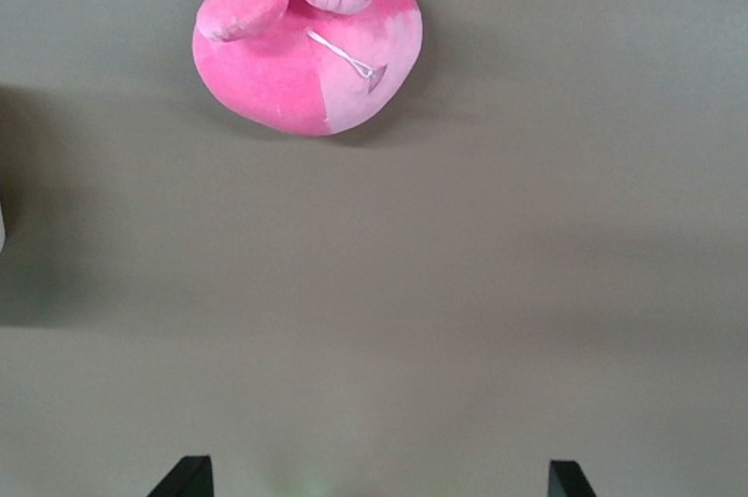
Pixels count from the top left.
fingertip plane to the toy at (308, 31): 24.9 centimeters
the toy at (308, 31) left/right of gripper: left
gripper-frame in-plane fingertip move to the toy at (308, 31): left: 6.6 centimeters; up: 19.3 centimeters
